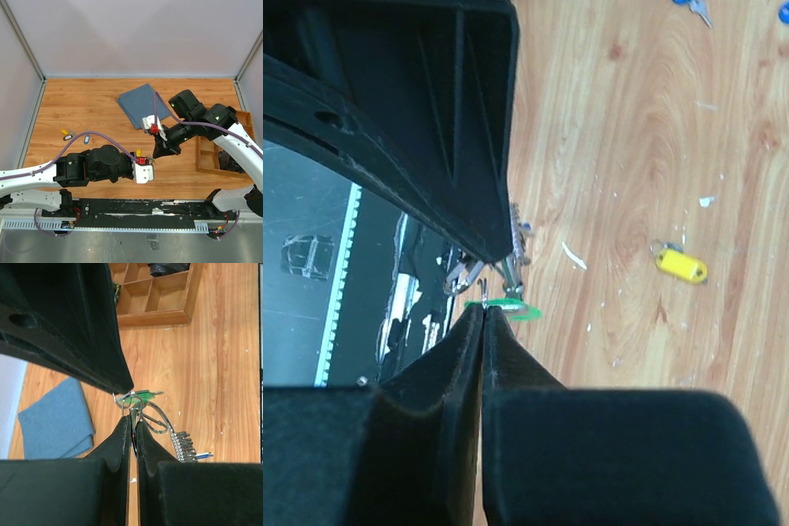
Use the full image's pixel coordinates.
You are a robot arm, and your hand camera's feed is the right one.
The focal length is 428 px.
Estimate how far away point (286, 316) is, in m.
0.46
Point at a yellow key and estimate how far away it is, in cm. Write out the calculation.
Pixel: (680, 265)
Opposite edges: (658, 255), (706, 277)
Apparent size = √((706 − 658)² + (277 − 255)²) = 53 px
Actual size ≈ 4.9 cm
Distance from the camera = focal length × actual size ÷ apparent size = 428 × 4.9 ÷ 53 = 39.6 cm
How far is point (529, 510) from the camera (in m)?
0.03
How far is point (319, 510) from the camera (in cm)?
2.8
